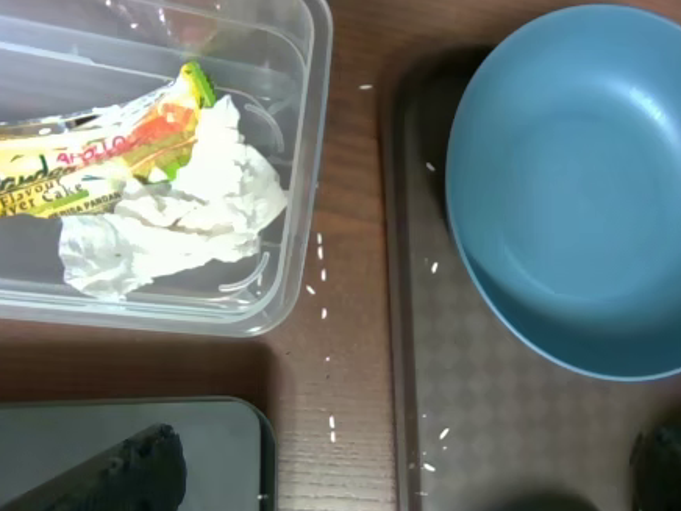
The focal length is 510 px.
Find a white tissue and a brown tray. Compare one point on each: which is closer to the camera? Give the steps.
White tissue: pixel (183, 222), depth: about 23.3 cm
Brown tray: pixel (545, 424), depth: about 30.0 cm
Depths: 23.3 < 30.0
Answer: white tissue
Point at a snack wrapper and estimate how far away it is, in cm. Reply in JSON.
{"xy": [49, 167], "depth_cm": 22.7}
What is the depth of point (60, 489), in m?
0.067
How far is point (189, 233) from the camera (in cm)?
23.2
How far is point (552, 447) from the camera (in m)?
0.300
